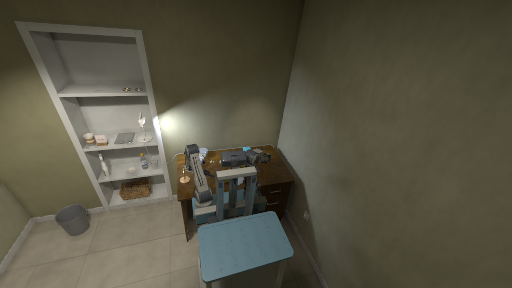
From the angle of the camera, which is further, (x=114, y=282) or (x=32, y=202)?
(x=32, y=202)

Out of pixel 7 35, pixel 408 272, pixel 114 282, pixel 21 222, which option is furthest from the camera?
pixel 21 222

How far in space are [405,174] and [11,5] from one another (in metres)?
2.733

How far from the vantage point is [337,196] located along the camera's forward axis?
1.715 m

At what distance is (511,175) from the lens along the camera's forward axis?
767mm

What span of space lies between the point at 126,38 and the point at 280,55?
1465 mm

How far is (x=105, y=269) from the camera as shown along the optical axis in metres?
1.971

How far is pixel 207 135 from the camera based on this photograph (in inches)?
93.20

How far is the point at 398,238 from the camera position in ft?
4.021

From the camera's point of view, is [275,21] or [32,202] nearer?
[275,21]

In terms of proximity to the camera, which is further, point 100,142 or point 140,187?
point 140,187

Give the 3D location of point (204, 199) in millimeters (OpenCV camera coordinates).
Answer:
(-360, 388, 1412)

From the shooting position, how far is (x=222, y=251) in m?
1.093

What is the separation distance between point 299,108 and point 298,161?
1.942 ft

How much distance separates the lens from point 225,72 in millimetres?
2033

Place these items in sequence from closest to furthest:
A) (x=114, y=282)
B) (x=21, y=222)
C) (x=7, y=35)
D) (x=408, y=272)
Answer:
(x=408, y=272), (x=7, y=35), (x=114, y=282), (x=21, y=222)

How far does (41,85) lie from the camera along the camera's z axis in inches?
64.45

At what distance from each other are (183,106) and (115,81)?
69.1 cm

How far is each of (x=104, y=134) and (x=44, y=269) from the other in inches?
54.36

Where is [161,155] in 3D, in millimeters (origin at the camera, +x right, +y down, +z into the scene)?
(-1082, 132, 2311)

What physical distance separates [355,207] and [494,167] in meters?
0.846

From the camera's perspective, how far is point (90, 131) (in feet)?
7.183

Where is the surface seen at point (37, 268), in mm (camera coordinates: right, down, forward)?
(-2082, 1186, 1923)
